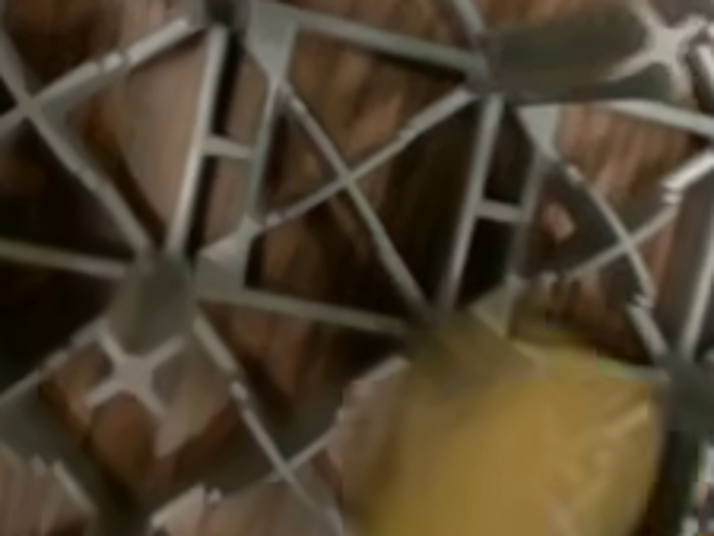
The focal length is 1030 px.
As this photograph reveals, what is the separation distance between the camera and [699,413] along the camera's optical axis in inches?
7.57

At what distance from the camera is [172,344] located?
20.4 centimetres

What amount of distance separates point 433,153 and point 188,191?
0.047 metres

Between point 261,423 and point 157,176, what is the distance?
0.164ft

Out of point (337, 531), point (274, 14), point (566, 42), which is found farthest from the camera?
point (337, 531)

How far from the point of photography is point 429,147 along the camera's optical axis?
0.202 m

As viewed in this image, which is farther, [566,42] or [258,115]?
[258,115]

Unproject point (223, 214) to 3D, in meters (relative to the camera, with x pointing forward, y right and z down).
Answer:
(0.199, -0.025, -0.010)

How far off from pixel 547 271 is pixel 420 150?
34 mm

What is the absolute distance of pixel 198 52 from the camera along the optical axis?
7.63 inches

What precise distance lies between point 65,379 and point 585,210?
0.107 metres

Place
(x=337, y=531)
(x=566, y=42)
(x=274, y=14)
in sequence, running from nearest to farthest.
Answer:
1. (x=566, y=42)
2. (x=274, y=14)
3. (x=337, y=531)

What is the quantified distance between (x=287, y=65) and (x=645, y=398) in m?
0.098

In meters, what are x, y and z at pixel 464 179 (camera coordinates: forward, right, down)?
(0.201, 0.021, -0.017)

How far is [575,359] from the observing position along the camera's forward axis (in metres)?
0.206

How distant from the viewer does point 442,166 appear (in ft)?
0.667

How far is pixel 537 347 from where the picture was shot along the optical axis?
0.679 feet

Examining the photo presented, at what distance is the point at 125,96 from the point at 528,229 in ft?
0.263

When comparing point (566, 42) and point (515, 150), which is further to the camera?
point (515, 150)

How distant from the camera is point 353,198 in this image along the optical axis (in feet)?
0.603

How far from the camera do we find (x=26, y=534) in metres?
0.210

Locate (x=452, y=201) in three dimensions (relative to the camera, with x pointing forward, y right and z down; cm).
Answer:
(20.4, 1.9, -1.3)
